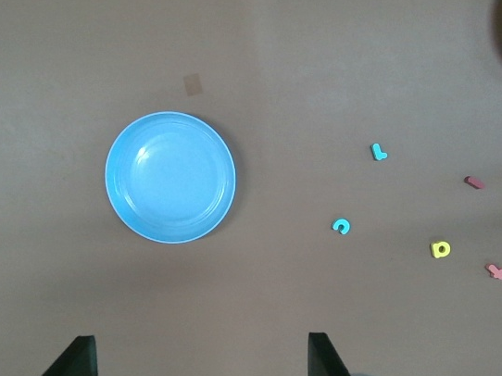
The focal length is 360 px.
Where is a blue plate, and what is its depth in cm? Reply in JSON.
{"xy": [169, 177], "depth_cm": 55.6}
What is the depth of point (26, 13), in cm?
52.9
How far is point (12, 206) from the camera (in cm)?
58.5
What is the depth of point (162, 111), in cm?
54.4
